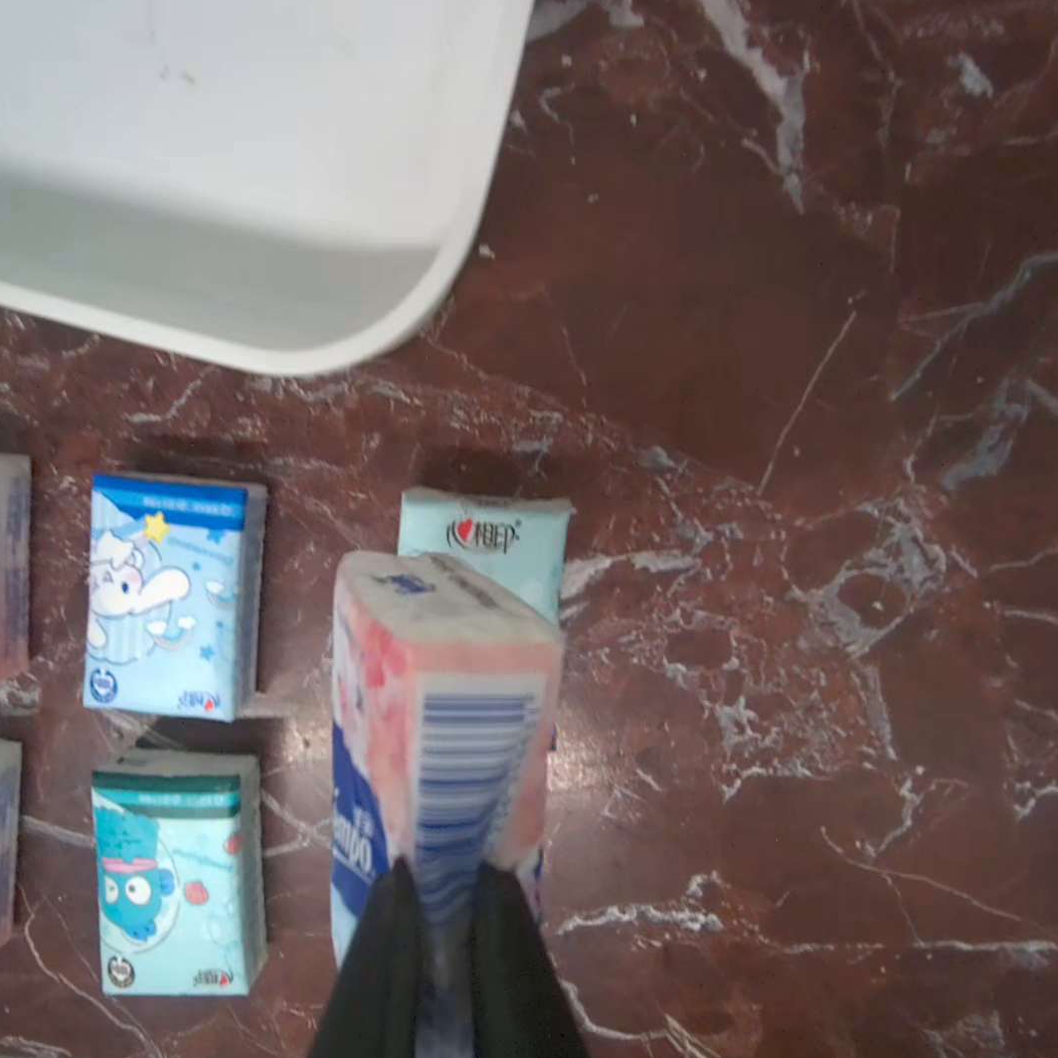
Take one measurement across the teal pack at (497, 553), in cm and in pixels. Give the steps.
Actual size ≈ 5.1 cm
Edge pixels: (399, 541), (564, 562)
Size in the image = sqrt((564 - 399)^2 + (562 - 541)^2) = 166 px
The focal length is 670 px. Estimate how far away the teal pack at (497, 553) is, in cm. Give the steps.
Depth = focal length * actual size / size in the image = 670 * 5.1 / 166 = 20.6 cm
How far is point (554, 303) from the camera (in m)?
0.224
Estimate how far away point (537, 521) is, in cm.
20.2
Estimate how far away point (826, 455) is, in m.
0.219
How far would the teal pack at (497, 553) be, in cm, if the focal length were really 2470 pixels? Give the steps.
Depth = focal length * actual size / size in the image = 2470 * 5.1 / 166 = 75.9 cm
